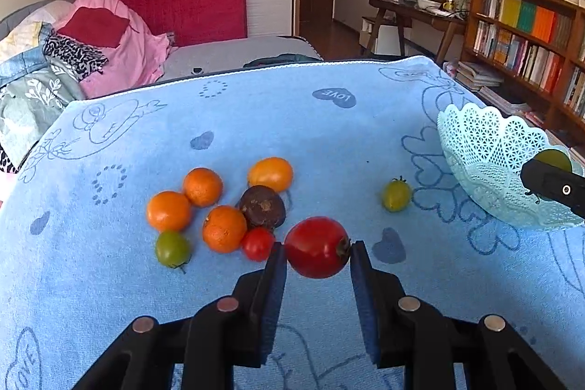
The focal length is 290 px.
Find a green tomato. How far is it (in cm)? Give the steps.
Pixel: (396, 194)
Edges: (382, 205), (409, 186)
Span in the image = √((409 - 382)² + (205 - 186)²) = 33 px
Physical span ≈ 3.1 cm
Depth = focal length × physical span / span in the image = 290 × 3.1 / 33 = 27.2 cm
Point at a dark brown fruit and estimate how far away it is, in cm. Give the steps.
Pixel: (263, 208)
Edges: (250, 187), (274, 227)
Span in the image = √((274 - 250)² + (227 - 187)²) = 47 px
Physical span ≈ 4.1 cm
Depth = focal length × physical span / span in the image = 290 × 4.1 / 47 = 25.3 cm
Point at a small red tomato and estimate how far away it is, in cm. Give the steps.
Pixel: (317, 246)
Edges: (304, 220), (331, 276)
Span in the image = √((331 - 304)² + (276 - 220)²) = 62 px
Physical span ≈ 2.6 cm
Depth = focal length × physical span / span in the image = 290 × 2.6 / 62 = 12.2 cm
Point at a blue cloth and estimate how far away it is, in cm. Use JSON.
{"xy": [80, 246], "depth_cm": 19.9}
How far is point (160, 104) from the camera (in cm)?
39.8
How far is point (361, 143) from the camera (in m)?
0.346
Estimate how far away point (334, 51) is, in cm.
314.5
